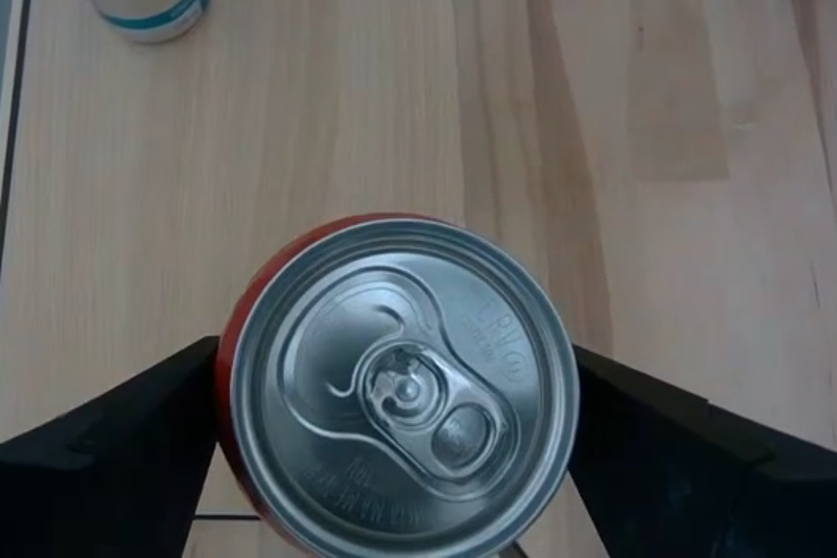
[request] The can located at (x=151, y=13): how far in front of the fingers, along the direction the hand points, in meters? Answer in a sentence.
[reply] Along the gripper's pointing direction, the can located at (x=151, y=13) lies ahead of the fingertips by 0.140m.
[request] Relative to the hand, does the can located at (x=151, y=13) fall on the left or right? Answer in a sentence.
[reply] Relative to my fingers, the can located at (x=151, y=13) is on my left.
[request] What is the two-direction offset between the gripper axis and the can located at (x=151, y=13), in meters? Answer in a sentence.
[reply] To line the gripper up with the can located at (x=151, y=13) in its own frame, it should move 0.094m left and 0.086m up.
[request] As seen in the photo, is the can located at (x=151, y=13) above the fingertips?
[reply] Yes.
